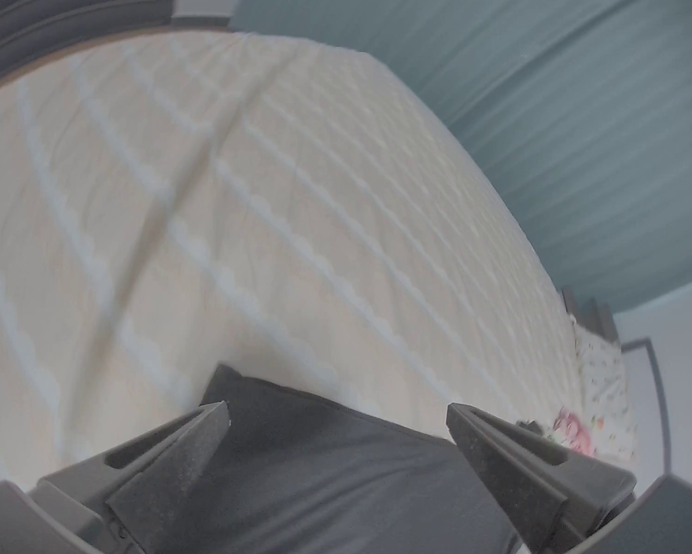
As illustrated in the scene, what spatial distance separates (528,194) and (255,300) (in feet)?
4.876

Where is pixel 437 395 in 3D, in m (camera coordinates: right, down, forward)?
(0.108, 0.136, 0.251)

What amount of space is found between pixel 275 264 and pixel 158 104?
0.778ft

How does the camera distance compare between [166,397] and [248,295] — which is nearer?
[166,397]

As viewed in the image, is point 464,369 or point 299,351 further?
point 464,369

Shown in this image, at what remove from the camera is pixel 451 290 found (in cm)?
35.1

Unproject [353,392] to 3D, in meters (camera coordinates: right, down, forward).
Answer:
(0.007, 0.101, 0.196)

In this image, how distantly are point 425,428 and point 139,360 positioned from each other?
26.8 cm

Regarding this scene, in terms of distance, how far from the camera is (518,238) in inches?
32.04

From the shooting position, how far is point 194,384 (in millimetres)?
132

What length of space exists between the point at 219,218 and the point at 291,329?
0.372ft

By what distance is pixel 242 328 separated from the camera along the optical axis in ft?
0.547

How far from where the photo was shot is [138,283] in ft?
0.441

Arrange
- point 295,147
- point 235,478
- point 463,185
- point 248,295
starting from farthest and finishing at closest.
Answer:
point 463,185, point 295,147, point 248,295, point 235,478

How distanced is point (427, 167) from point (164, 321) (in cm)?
55.4

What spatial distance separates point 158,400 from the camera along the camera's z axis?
0.115 meters

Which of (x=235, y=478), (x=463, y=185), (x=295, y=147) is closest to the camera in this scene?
(x=235, y=478)

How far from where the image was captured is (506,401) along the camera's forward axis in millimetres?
338

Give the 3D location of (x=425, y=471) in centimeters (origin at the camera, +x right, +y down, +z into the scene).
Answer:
(8.1, 19.0, 18.7)

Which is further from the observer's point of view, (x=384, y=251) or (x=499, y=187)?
(x=499, y=187)

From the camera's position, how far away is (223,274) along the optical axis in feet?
0.571

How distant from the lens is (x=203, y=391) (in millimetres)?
134

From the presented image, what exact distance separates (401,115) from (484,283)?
0.486 m
